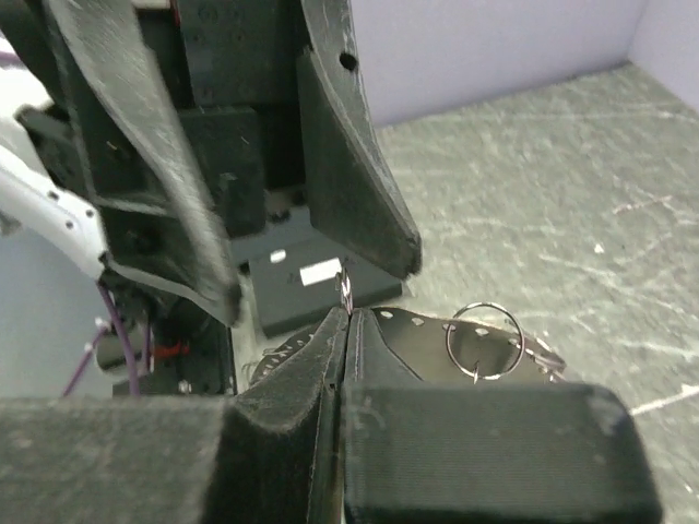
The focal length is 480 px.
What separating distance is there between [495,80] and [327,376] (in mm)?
772

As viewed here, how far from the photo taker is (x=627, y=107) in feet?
2.256

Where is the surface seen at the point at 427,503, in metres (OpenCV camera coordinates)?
(0.005, 0.015, 0.029)

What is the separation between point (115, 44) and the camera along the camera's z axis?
130mm

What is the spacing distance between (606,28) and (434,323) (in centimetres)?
59.0

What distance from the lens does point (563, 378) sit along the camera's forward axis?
45.0 centimetres

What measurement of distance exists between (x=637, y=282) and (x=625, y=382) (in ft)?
0.409

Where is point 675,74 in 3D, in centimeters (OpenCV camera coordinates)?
(49.8, -28.6, 69.2)

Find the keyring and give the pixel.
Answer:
(345, 286)

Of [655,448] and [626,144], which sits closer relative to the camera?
[655,448]

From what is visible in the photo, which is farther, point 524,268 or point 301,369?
point 524,268

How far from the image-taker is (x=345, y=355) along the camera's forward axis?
0.102 m

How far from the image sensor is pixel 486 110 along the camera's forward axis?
0.726m

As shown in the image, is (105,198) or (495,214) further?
(495,214)

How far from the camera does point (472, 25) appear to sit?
673mm

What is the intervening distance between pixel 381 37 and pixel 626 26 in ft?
1.378

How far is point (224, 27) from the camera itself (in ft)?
0.535

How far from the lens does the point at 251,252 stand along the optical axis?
0.576 m
